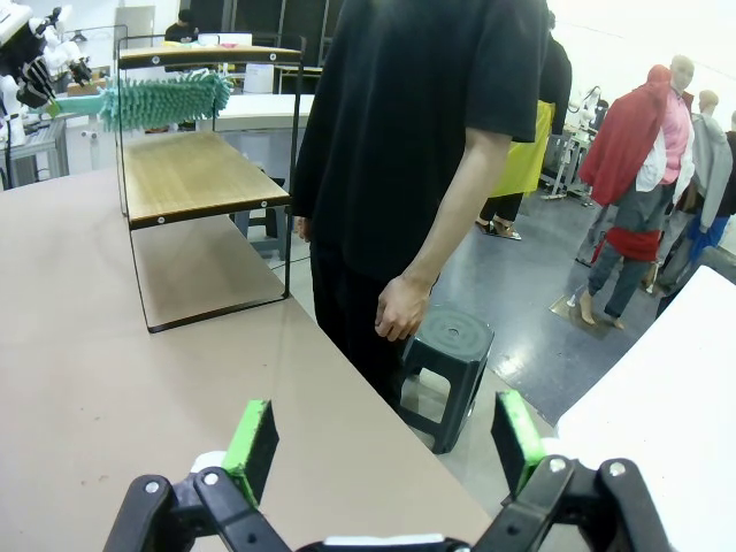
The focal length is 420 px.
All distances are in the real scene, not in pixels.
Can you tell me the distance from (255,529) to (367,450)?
34.3 cm

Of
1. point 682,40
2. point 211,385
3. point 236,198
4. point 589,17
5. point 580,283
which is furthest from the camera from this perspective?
point 589,17

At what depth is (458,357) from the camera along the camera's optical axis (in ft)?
3.984

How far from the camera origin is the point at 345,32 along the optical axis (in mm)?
630

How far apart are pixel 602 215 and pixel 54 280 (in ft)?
10.468

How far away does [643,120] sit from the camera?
1.673 m

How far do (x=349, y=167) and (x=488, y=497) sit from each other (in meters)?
1.176

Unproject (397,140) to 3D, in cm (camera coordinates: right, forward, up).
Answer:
(4.5, 60.6, 22.6)

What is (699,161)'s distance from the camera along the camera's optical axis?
2086 millimetres

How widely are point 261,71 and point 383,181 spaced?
502.0cm

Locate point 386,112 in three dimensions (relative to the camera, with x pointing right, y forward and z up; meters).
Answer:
(0.029, 0.593, 0.270)

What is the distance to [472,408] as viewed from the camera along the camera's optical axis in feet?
5.140

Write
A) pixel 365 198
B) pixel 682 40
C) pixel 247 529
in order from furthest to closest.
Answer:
pixel 682 40, pixel 365 198, pixel 247 529

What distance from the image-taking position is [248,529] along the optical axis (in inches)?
3.10

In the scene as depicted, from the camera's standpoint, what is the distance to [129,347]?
46.3cm

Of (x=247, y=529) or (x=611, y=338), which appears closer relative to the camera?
(x=247, y=529)

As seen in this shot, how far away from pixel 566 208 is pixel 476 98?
4.192 meters

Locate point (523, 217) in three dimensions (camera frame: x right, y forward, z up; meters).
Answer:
(1.458, 3.650, 0.660)

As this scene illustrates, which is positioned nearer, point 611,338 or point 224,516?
point 224,516

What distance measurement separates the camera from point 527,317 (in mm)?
2251

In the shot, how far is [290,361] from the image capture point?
1.624ft

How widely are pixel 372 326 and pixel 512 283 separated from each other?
1944 millimetres

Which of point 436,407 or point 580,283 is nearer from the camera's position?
point 436,407
